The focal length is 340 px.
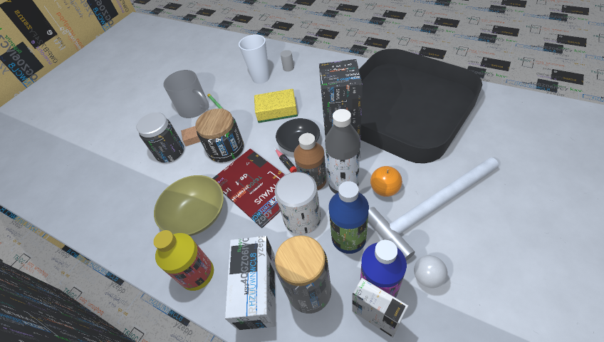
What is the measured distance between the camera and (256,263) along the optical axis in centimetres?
54.8

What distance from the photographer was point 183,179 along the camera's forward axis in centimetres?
71.6

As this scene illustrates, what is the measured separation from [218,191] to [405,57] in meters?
0.59

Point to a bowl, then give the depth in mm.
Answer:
(189, 205), 722 mm

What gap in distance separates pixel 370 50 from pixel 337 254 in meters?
1.84

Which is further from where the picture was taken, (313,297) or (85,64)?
(85,64)

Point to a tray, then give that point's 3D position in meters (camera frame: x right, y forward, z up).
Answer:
[414,103], at (0.276, 0.830, 0.164)

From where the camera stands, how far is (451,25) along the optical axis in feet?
7.35

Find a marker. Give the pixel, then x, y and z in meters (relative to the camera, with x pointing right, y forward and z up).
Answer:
(286, 162), at (-0.034, 0.748, 0.020)

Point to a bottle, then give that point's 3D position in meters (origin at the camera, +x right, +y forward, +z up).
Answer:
(183, 260), at (-0.187, 0.535, -0.141)

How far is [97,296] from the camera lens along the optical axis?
138.3 centimetres

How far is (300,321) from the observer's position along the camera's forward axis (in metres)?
0.56

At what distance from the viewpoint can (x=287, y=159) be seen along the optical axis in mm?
752

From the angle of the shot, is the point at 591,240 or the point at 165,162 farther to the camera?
the point at 165,162

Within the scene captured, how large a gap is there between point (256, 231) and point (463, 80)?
622 millimetres

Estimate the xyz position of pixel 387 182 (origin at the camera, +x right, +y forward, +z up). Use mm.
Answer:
(161, 644, -21)

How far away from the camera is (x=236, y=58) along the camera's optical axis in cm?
103.8

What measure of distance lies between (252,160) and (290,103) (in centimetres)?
17.4

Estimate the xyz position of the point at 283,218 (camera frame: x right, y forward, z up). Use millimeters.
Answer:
(-34, 630, -88)

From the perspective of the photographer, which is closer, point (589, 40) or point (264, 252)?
point (264, 252)

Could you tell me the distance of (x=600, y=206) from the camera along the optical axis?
62.1cm
